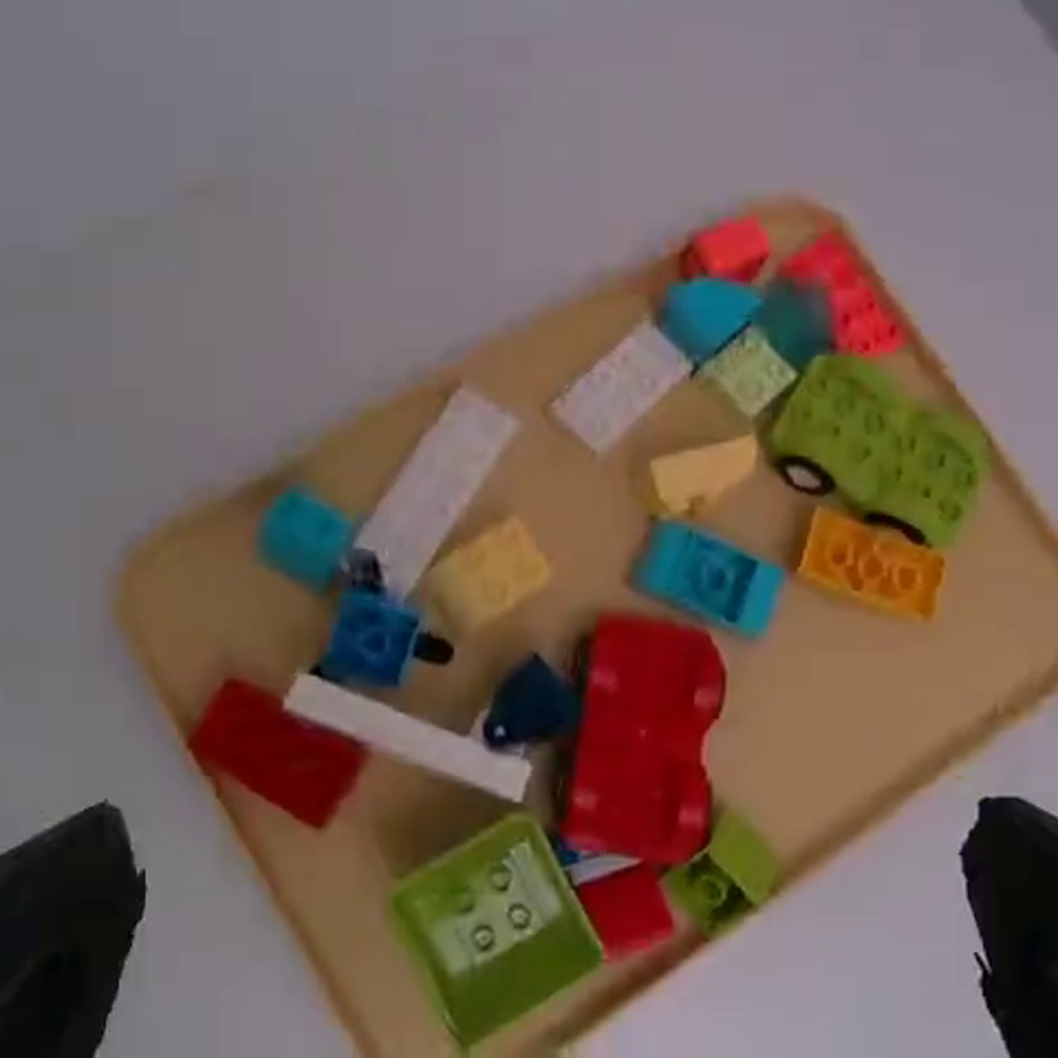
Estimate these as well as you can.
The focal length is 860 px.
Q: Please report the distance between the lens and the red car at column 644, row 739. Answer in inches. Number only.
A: 13.7
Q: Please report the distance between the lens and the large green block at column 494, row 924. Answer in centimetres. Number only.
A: 33.6
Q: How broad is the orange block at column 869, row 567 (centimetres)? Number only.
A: 3.5
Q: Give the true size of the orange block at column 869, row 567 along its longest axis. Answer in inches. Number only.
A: 2.6
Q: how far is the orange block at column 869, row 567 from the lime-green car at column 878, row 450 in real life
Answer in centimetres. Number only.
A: 5.3
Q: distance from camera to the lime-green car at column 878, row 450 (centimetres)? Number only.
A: 38.5
